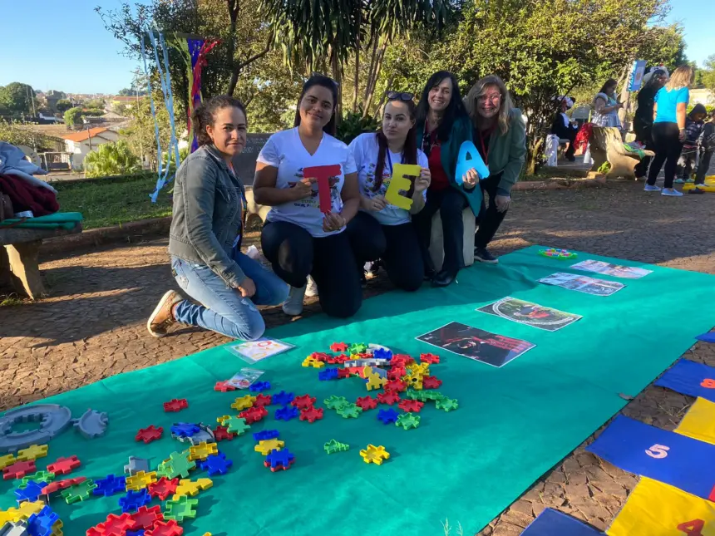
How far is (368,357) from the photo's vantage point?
291 cm

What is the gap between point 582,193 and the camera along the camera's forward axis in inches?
362

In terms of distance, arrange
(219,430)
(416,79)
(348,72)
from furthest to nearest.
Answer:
(348,72)
(416,79)
(219,430)

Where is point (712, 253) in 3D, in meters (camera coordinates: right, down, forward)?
(3.78, -0.15, 5.32)

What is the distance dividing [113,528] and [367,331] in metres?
1.96

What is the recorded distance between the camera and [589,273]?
4.59 metres

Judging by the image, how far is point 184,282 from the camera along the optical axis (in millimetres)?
3115

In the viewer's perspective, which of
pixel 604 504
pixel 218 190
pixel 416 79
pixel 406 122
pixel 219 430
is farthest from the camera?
pixel 416 79

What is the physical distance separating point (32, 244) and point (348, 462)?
10.3 feet

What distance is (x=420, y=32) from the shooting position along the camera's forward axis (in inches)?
424

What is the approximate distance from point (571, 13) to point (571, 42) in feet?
2.08

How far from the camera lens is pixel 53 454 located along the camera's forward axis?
2.10 m

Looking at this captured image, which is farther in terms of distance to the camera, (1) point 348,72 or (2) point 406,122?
(1) point 348,72

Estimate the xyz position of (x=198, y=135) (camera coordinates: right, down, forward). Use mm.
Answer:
(-965, -801, 3033)

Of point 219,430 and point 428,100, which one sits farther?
point 428,100

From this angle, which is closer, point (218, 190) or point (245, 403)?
point (245, 403)

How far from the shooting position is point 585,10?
9.76m

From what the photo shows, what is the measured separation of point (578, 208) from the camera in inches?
309

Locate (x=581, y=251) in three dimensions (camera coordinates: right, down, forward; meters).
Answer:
(2.44, -0.18, 5.44)

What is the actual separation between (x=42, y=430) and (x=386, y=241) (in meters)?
2.53

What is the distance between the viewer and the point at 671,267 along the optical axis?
4879mm

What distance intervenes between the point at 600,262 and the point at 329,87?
325 cm

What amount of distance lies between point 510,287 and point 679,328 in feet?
4.14
